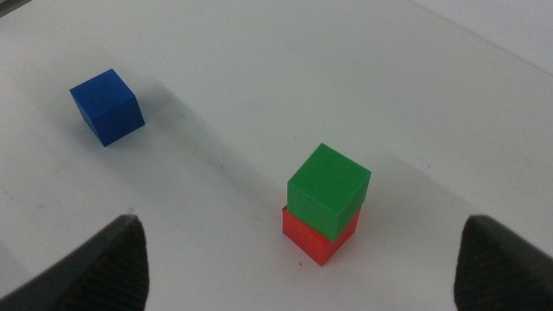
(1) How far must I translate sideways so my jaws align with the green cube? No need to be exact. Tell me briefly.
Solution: Measured left/right from the fingertips, the green cube sits 3 cm to the right.
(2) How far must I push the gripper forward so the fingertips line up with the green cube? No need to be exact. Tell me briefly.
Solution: The axial distance from the jaws to the green cube is 26 cm.
